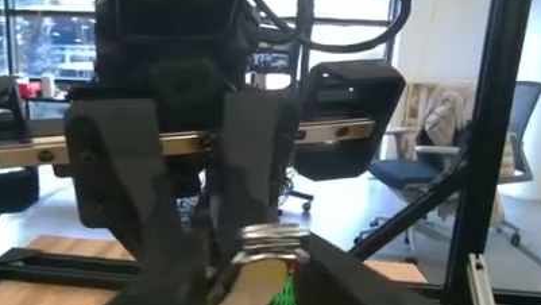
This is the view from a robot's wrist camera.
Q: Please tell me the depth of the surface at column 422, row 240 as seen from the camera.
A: Roughly 299.6 centimeters from the viewpoint.
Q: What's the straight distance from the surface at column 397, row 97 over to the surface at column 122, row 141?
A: Somewhere around 11.3 centimeters.
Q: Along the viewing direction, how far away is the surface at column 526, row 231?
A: About 358.0 centimeters.
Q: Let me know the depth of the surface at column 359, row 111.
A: I'd estimate 19.5 centimeters.
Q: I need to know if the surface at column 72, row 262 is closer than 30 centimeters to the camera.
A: No
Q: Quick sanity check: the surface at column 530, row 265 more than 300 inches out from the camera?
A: No
